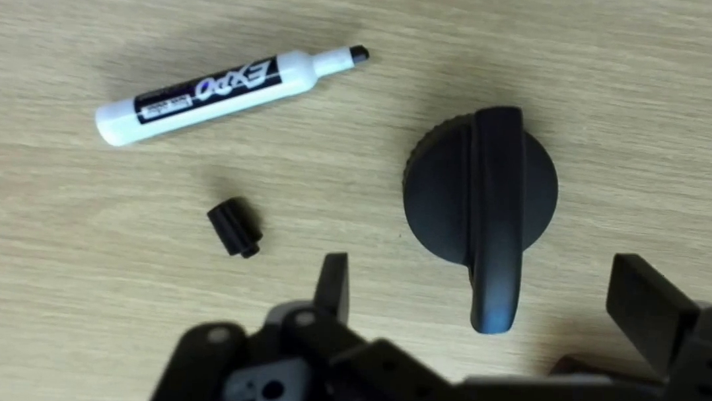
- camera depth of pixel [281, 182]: 23 cm
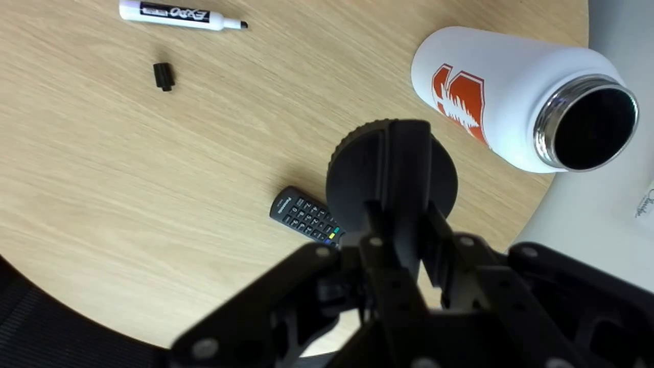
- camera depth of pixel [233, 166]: 45 cm
